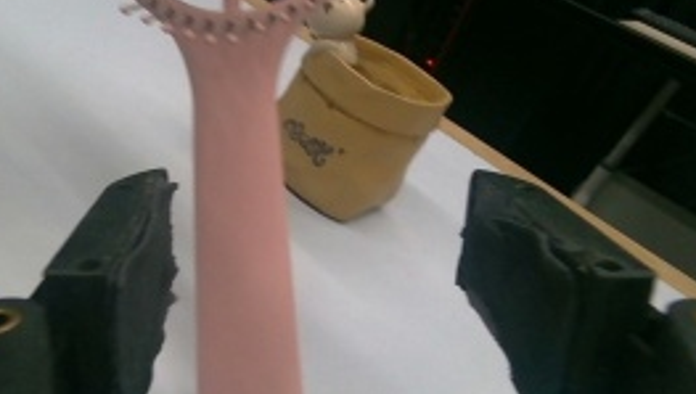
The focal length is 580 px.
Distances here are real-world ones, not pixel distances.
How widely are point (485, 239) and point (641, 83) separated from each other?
167.2 centimetres

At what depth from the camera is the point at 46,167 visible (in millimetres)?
240

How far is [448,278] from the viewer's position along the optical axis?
311mm

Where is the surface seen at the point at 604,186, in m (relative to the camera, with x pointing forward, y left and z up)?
(1.720, -0.709, 0.032)

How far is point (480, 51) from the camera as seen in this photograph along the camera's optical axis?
186.1cm

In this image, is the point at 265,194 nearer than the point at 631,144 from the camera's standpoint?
Yes

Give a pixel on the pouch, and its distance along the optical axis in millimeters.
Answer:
[358,125], 280 millimeters

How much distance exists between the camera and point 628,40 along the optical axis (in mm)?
1072

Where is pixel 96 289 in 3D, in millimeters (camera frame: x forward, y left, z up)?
(64, 29, -11)

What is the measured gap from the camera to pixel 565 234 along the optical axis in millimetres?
84

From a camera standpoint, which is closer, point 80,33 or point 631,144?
point 80,33

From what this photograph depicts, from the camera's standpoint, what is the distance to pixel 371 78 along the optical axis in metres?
0.325

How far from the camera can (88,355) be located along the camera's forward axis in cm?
6.6

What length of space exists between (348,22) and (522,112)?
1591 millimetres

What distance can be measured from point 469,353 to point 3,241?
200mm

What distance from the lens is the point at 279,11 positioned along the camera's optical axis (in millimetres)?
142

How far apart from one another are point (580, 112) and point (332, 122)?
1.548 meters

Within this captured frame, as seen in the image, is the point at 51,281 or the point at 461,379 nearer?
the point at 51,281
